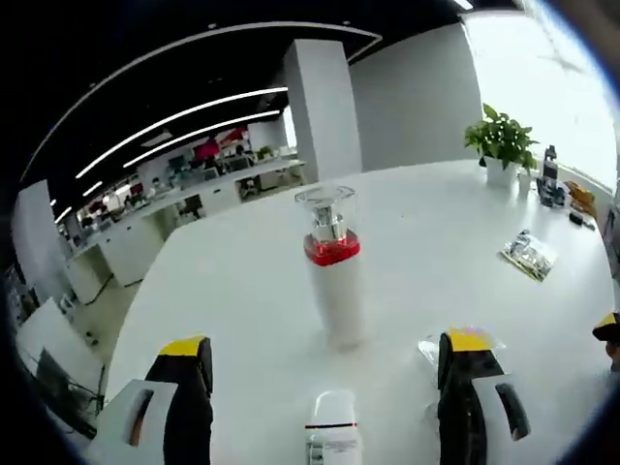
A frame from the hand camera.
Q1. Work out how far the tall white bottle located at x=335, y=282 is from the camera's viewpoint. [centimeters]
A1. About 14.7 centimeters from the camera.

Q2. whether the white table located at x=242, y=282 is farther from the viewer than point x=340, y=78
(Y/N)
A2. N

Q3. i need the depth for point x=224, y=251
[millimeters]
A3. 464 millimeters.

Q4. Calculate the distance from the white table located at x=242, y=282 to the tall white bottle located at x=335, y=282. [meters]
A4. Around 0.247 meters, point to point.

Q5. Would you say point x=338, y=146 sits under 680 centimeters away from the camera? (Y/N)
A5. Y

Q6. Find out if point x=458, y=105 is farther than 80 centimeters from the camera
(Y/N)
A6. Y

